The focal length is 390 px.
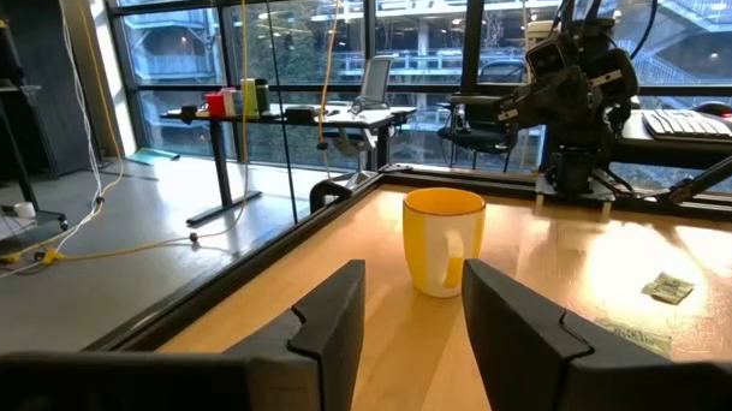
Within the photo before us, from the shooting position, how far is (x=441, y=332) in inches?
14.55

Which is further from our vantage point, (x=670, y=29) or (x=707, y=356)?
(x=670, y=29)

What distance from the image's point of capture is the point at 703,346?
34.4cm

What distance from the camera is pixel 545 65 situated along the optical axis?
0.551m

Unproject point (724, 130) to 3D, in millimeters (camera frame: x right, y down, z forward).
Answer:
(802, -168, 858)

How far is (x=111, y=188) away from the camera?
12.132 ft

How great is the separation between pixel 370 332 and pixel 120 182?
4274 mm

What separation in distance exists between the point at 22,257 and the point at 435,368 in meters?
3.055

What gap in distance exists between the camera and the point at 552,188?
2.342 feet

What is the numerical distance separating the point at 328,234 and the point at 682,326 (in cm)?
42.8

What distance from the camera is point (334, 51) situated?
3.298m

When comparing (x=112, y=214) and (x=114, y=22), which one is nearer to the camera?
(x=112, y=214)

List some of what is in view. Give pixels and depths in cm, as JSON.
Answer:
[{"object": "mug", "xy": [444, 239], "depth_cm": 38.0}]

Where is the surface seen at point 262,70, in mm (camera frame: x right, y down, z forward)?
(-940, -1229, 3549)

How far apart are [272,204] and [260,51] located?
1.428m

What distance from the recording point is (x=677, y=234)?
0.568 m

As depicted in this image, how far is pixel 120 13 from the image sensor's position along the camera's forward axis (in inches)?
155.18

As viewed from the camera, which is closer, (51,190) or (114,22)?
(51,190)
